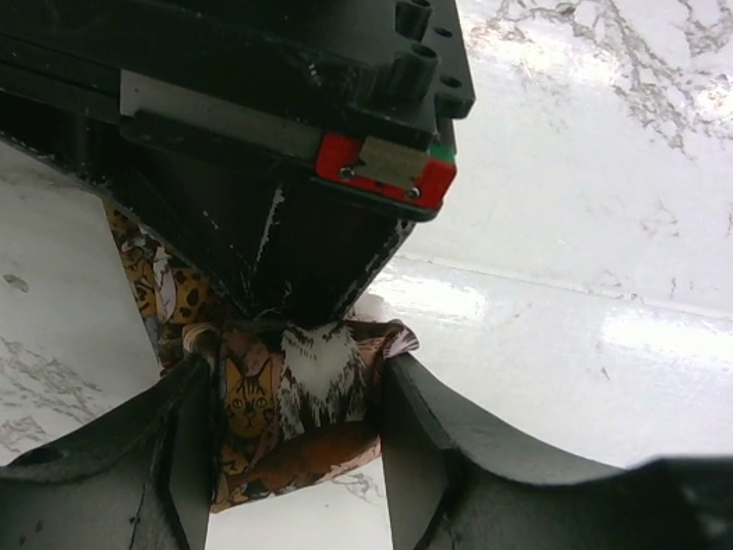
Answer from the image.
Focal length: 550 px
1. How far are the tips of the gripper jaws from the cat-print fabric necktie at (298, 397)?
3cm
